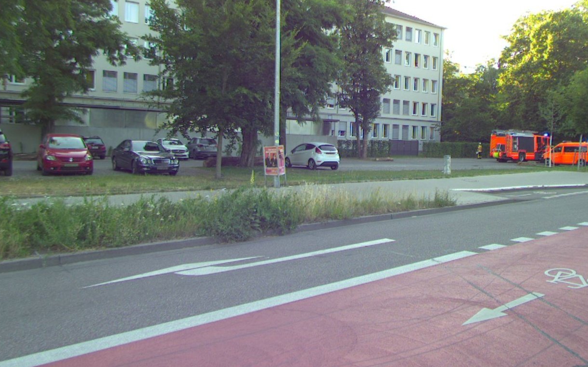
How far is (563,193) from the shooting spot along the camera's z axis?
1644 centimetres

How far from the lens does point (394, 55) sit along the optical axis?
6135 centimetres

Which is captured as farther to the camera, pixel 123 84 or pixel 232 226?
pixel 123 84

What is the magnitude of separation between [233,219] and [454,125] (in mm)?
57016

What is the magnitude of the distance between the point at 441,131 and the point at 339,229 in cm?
5706

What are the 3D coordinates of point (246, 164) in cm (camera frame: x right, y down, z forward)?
(-251, -102, 2550)

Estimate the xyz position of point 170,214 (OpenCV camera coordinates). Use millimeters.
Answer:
(-2072, 505, 8169)

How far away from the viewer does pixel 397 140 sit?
50.8 m

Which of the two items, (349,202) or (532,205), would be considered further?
(532,205)

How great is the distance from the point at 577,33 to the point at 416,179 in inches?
1878

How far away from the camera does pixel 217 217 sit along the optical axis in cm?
816

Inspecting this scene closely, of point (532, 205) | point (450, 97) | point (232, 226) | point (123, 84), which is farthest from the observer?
point (450, 97)

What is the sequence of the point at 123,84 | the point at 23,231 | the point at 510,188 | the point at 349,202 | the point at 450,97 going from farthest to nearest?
1. the point at 450,97
2. the point at 123,84
3. the point at 510,188
4. the point at 349,202
5. the point at 23,231

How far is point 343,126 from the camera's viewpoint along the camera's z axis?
5813 cm

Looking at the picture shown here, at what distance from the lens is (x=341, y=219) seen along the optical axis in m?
9.73

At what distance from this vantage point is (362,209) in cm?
1038

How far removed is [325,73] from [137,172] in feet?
39.2

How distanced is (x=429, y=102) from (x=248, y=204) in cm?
6146

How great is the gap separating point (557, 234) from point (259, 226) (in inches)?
210

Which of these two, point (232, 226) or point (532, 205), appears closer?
point (232, 226)

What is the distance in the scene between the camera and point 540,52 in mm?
57221

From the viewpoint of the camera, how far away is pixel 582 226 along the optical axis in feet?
30.6

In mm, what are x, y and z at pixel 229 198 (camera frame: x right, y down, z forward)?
(-1084, 230, 8170)
